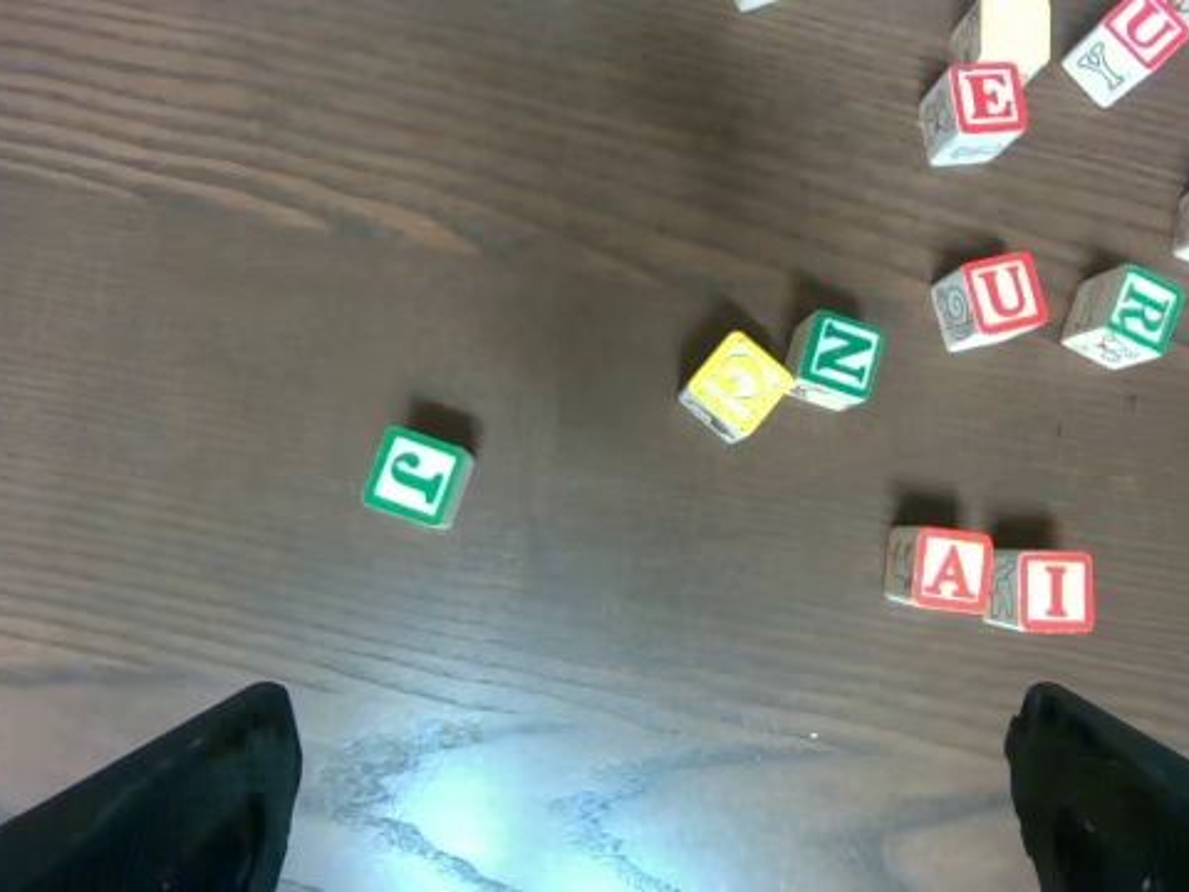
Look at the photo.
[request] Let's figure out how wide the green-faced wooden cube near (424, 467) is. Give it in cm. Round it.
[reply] 3 cm
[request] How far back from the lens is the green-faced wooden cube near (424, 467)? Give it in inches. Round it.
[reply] 11 in
